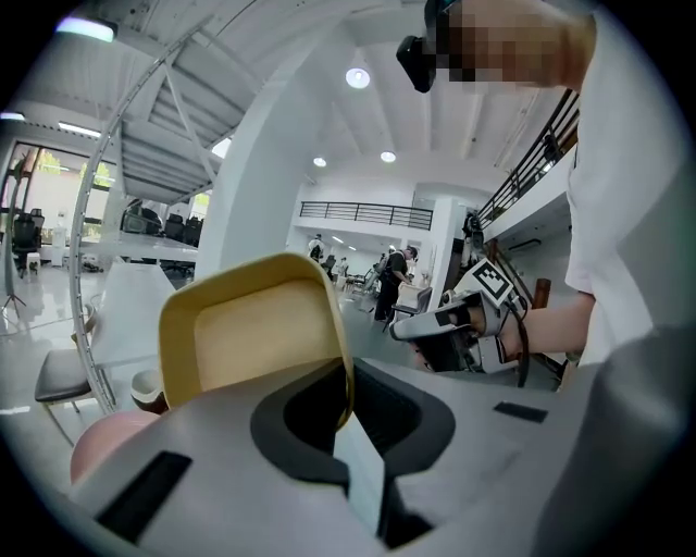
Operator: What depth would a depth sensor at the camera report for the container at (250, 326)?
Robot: 0.13m
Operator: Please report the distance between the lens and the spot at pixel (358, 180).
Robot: 6.31m
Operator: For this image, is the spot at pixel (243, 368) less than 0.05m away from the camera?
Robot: nope
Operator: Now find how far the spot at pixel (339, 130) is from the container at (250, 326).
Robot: 7.22m
